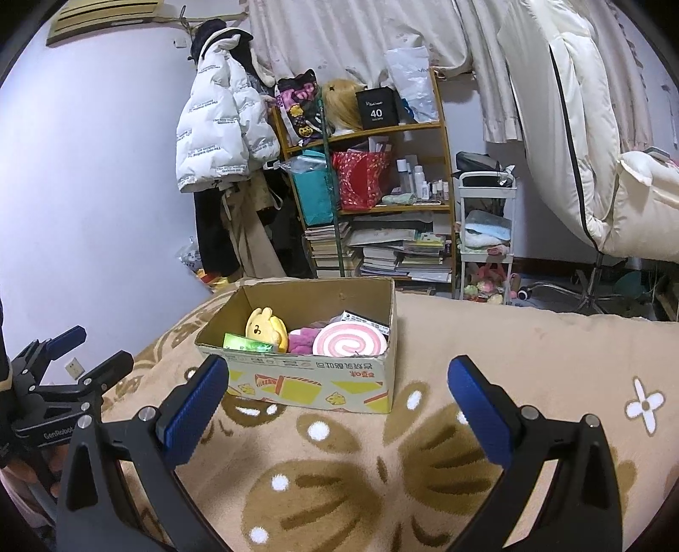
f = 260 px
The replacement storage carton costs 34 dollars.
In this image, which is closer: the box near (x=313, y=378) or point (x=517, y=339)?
The box near (x=313, y=378).

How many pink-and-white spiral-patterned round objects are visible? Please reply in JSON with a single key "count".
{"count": 1}

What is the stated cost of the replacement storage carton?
The replacement storage carton costs 34 dollars.

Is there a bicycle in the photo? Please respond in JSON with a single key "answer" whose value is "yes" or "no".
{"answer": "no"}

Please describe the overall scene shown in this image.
The image shows an indoor room in which an open carton holding several colourful items rests on a beige surface covering with a brown floral pattern. Dark gripper jaws with blue pads extend into the foreground. In the background, there are hanging garments, a crowded shelving unit, a small white cart and pale curtains.

